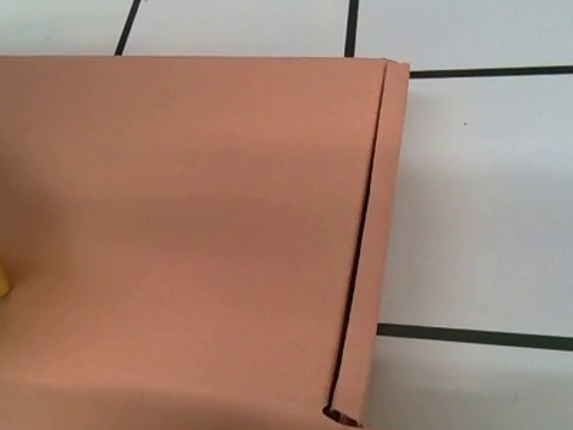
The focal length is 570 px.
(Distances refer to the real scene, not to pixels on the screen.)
> Determine the distance from the spot at (457, 97) to the spot at (222, 425).
14.6 cm
> Compute the depth of the spot at (229, 145) in camera coordinates.
15.9 cm
> Looking at this photo, what's the depth of the spot at (259, 102)?
16.7 cm
> Please determine how far apart the spot at (229, 145) and the spot at (259, 102) are.
1.7 cm
> Figure out whether the spot at (97, 22) or the spot at (222, 425) is nearer the camera.
the spot at (222, 425)
> Distance of the spot at (102, 95) from the lens?
17.7 cm
